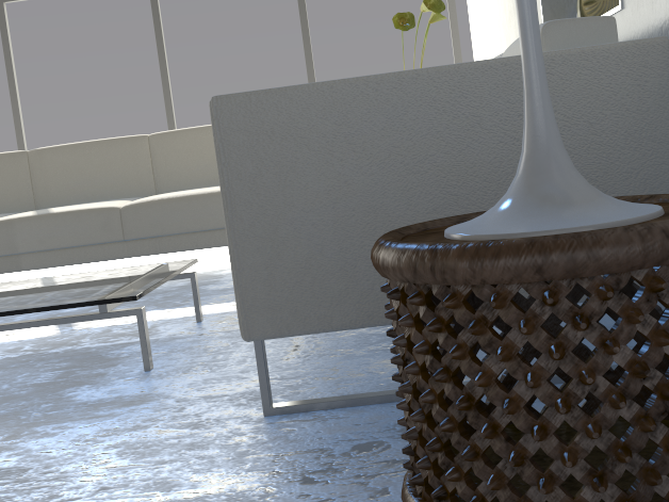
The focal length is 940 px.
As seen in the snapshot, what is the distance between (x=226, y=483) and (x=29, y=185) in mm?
3229

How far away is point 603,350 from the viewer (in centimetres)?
98

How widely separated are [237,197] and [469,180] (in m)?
0.41

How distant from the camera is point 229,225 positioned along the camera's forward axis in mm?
1665

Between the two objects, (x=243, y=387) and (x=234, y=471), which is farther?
(x=243, y=387)

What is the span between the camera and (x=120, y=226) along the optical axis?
3.71 m

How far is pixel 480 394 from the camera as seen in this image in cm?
103

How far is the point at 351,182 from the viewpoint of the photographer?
1643 millimetres

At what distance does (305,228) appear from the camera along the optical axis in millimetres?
1657

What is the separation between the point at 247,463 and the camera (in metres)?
1.50

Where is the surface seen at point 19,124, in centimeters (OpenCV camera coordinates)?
(-210, -85, 626)

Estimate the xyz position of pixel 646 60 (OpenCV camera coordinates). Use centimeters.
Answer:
(53, -32, 159)

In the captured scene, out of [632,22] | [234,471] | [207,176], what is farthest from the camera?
[207,176]

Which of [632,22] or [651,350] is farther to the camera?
[632,22]

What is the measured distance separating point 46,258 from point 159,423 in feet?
6.99

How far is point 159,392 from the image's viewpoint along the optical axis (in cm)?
205

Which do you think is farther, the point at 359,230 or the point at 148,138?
the point at 148,138

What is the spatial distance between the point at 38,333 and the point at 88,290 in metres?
0.75

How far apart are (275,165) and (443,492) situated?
28.8 inches

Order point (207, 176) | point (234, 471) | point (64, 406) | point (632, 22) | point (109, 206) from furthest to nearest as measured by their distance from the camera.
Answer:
point (207, 176) → point (109, 206) → point (64, 406) → point (632, 22) → point (234, 471)

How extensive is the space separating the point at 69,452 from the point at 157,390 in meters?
0.40

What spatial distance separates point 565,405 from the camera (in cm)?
98

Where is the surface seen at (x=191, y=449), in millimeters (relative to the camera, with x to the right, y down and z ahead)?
(-242, 335, 1614)
